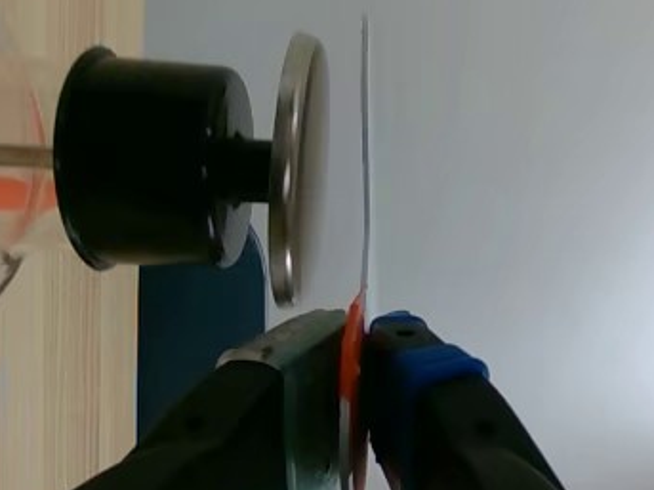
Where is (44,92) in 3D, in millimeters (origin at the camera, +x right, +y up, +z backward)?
(-45, 24, -130)

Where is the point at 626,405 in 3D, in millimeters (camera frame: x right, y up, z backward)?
(854, -456, -2017)

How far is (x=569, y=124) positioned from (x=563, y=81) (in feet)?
0.319

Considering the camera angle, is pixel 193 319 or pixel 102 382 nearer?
pixel 102 382

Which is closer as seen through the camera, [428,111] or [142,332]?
[142,332]

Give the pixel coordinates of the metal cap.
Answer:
(298,155)

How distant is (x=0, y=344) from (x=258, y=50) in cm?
89.7

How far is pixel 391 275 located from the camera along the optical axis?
5.349ft

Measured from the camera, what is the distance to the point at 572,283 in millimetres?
1582

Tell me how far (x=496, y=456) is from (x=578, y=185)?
1.348m

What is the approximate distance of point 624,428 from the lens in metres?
2.149

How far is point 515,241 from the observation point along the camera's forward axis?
4.897ft

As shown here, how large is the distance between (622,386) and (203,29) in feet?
4.703

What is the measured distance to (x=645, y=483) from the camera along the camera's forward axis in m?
2.458

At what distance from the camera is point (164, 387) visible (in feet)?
1.905

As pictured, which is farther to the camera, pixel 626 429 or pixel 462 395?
pixel 626 429

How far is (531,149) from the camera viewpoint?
1.291 m

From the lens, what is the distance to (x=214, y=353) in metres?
0.606
